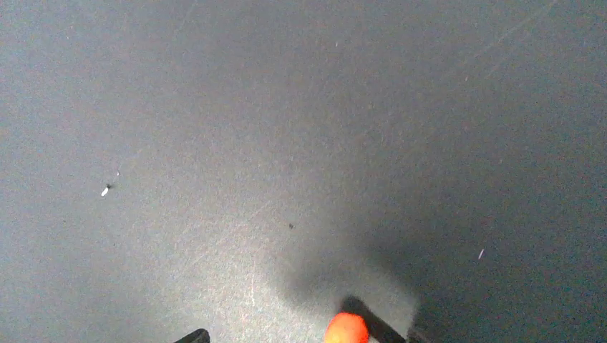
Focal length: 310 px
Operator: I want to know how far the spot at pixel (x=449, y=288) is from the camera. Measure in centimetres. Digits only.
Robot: 10.7
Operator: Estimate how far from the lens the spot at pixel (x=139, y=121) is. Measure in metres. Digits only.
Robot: 0.173
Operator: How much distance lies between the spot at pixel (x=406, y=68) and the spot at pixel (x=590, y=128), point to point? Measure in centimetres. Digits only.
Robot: 6.1
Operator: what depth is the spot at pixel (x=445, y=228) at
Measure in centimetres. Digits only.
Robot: 10.9
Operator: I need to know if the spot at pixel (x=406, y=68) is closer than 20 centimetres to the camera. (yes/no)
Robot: yes
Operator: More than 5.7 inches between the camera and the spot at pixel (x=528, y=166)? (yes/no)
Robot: no
